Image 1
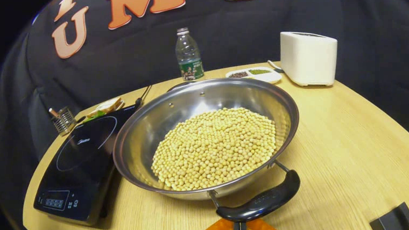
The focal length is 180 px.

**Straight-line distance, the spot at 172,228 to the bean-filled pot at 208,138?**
5.9 inches

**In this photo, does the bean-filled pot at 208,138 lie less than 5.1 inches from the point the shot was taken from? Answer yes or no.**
no

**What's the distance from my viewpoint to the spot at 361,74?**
20.4 inches

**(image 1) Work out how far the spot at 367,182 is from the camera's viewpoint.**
4.8 inches

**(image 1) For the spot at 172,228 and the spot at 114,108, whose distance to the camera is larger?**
the spot at 114,108

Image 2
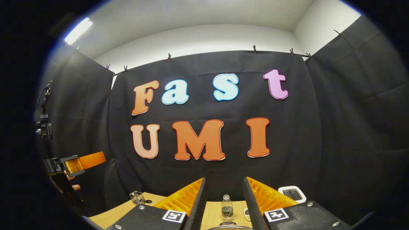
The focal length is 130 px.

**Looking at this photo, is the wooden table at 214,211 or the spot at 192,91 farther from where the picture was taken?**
the spot at 192,91

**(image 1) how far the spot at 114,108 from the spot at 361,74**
39.3 inches

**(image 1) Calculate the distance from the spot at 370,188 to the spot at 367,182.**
0.4 inches

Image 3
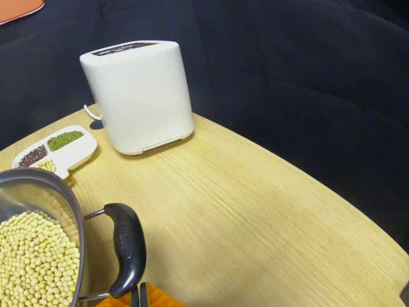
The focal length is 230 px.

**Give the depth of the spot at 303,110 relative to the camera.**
24.3 inches

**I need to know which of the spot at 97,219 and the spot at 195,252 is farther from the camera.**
the spot at 97,219

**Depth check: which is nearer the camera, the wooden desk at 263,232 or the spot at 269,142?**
the wooden desk at 263,232

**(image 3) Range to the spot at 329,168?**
25.6 inches

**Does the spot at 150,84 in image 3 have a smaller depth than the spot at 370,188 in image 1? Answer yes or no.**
no

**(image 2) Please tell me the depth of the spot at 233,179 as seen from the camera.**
28.7 inches

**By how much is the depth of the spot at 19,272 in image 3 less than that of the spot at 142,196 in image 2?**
20.6 inches

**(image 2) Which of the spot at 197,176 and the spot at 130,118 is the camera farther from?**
the spot at 130,118

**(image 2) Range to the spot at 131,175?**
31.7 inches

